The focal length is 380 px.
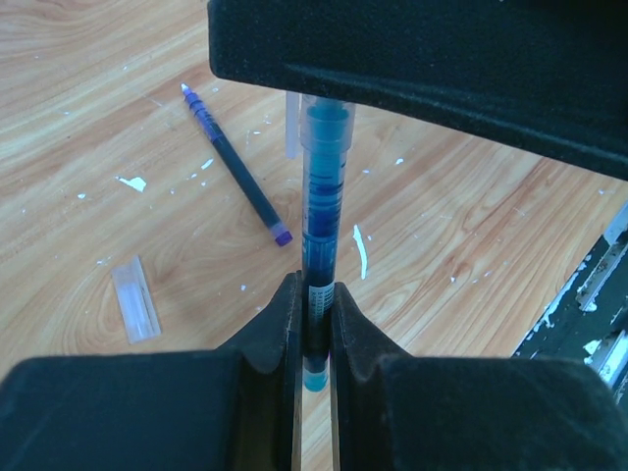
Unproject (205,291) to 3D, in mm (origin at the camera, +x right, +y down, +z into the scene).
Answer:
(-62, 29, 208)

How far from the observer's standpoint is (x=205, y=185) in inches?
8.89

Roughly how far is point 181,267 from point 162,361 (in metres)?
0.185

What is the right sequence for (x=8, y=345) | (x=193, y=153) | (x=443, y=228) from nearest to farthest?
(x=8, y=345) → (x=193, y=153) → (x=443, y=228)

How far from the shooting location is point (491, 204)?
0.867 feet

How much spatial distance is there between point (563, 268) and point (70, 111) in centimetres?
33.1

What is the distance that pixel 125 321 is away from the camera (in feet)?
0.636

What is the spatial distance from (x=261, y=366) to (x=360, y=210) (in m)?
0.183

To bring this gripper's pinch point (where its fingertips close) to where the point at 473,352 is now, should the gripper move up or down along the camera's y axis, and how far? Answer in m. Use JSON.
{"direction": "down", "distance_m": 0.050}

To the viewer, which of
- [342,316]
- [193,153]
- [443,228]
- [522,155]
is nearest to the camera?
[342,316]

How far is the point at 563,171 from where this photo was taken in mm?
289

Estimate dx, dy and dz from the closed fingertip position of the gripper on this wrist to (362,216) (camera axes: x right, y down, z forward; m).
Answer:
(0.027, -0.033, 0.092)

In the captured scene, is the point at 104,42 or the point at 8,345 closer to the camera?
the point at 8,345

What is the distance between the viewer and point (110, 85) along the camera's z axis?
0.763 feet

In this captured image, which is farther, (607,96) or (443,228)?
(443,228)

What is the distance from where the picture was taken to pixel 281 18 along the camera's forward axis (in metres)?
0.057

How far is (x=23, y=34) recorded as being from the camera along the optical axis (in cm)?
23.1

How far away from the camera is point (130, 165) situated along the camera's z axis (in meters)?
0.220

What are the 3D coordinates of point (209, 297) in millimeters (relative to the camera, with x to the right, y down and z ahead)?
(-60, 32, 207)

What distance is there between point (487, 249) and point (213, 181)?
181 mm

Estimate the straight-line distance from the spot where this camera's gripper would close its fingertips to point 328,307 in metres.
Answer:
0.033

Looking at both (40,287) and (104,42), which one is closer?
(40,287)

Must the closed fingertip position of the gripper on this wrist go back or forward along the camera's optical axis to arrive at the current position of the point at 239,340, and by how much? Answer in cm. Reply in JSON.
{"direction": "back", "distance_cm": 6.3}

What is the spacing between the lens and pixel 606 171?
60 millimetres

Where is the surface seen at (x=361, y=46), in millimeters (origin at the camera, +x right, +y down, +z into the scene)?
(7, -30, 60)

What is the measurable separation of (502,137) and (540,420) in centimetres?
4.6

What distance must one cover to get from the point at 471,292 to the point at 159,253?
188 millimetres
